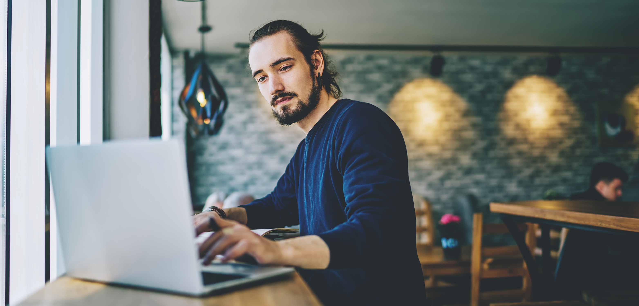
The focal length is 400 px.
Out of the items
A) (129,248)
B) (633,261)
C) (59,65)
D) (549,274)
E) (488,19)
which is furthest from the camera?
(488,19)

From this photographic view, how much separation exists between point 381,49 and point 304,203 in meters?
3.55

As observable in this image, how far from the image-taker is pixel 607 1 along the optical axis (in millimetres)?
3412

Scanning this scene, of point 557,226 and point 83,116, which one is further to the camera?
point 557,226

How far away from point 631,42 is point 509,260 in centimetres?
380

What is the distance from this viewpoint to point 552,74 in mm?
4938

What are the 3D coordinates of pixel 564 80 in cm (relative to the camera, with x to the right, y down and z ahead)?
(307, -92, 508)

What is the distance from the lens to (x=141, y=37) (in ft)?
3.82

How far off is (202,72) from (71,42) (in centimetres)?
171

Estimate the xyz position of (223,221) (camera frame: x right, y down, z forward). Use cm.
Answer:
(-16, 11, 68)

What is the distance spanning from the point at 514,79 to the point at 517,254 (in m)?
3.18

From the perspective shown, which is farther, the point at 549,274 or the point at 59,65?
the point at 549,274

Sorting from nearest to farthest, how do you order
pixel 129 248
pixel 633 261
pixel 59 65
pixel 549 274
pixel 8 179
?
1. pixel 129 248
2. pixel 8 179
3. pixel 59 65
4. pixel 549 274
5. pixel 633 261

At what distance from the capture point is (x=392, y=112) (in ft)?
15.6

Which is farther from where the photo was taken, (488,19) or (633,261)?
(488,19)

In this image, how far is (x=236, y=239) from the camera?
0.61 m

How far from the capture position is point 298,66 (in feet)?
3.94

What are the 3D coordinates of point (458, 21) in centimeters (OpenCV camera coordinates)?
(132, -125, 383)

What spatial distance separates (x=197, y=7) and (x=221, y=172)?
181 centimetres

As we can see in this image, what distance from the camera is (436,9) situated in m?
3.52

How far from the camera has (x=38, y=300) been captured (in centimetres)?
60

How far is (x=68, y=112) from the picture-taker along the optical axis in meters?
1.12

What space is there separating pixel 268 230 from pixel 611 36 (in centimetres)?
492
